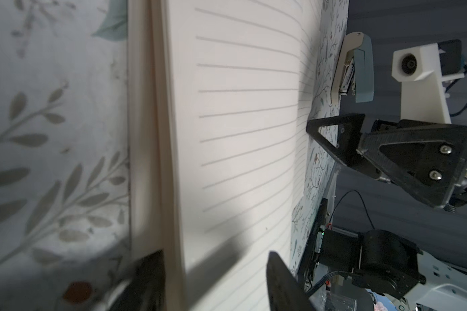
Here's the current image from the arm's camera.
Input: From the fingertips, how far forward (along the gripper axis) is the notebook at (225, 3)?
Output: 34 mm
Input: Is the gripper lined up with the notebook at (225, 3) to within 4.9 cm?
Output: Nope
